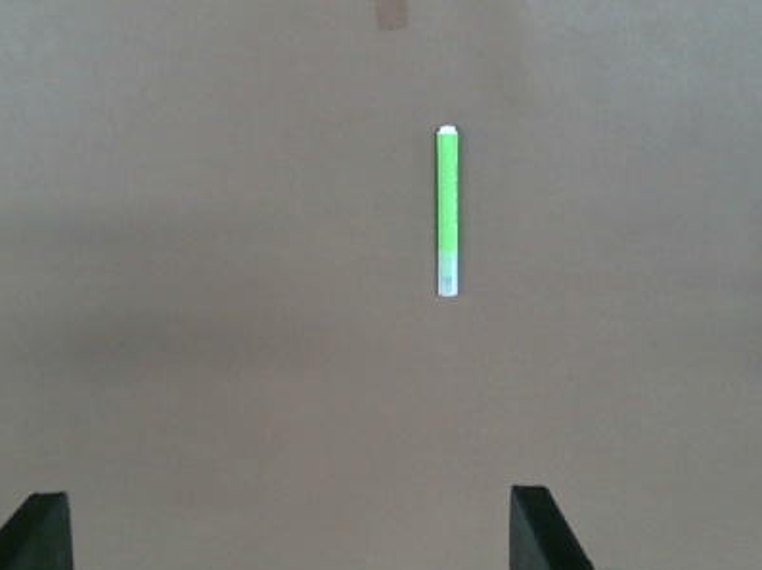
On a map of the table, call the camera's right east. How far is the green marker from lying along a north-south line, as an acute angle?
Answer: Approximately 4°.
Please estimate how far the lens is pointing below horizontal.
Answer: Approximately 76°.
